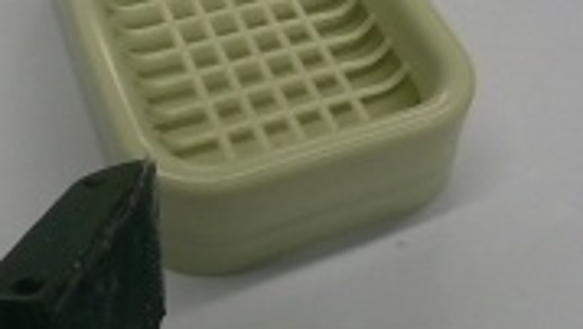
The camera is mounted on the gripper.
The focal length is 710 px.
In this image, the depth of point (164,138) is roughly 167 mm.
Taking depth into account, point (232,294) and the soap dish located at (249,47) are 65 mm apart.
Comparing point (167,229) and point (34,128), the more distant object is point (34,128).
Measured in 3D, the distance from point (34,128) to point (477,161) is 117 mm.
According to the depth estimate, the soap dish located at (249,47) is 185 mm from the camera.
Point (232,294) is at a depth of 162 mm.
